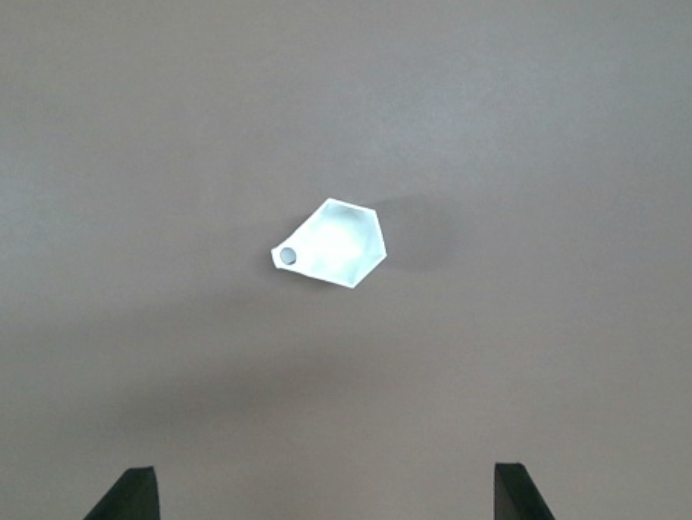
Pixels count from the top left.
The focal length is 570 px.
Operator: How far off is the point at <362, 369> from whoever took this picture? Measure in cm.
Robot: 65.4 cm.
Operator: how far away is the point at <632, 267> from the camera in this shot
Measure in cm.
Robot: 62.5 cm.
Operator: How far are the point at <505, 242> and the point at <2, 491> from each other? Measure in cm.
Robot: 66.4 cm.
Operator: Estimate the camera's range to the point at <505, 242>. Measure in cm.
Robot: 62.8 cm.
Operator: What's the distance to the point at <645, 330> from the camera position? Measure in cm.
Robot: 63.4 cm.
